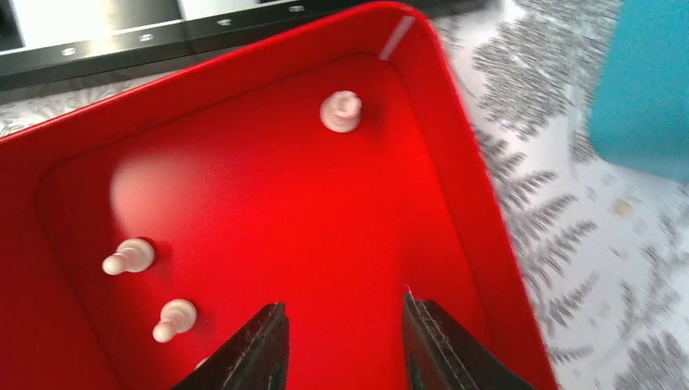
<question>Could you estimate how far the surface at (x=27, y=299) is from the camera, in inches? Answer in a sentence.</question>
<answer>The range from the camera to the surface at (x=27, y=299) is 5.5 inches.</answer>
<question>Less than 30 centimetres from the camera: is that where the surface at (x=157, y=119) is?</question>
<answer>Yep.</answer>
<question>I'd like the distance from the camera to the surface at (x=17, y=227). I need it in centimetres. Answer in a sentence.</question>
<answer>Measured from the camera, the surface at (x=17, y=227) is 14.6 centimetres away.</answer>
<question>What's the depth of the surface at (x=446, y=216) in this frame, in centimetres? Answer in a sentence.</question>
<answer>The camera sees the surface at (x=446, y=216) at a depth of 17.9 centimetres.</answer>
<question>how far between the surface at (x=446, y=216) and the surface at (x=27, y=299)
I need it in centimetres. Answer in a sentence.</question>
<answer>The straight-line distance between the surface at (x=446, y=216) and the surface at (x=27, y=299) is 18.8 centimetres.</answer>
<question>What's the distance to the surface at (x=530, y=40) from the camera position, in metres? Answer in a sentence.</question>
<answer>Along the camera's viewing axis, the surface at (x=530, y=40) is 0.180 metres out.</answer>
